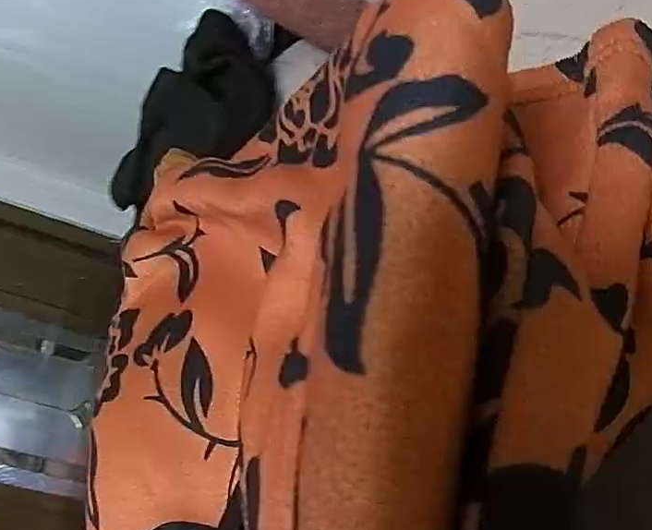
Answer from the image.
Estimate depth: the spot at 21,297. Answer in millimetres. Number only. 1068
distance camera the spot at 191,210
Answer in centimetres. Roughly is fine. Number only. 20
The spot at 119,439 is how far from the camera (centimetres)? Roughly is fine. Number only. 17
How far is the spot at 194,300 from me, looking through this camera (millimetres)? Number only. 183
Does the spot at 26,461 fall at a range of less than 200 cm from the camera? Yes
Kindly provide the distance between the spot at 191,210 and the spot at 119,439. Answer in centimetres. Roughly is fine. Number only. 8
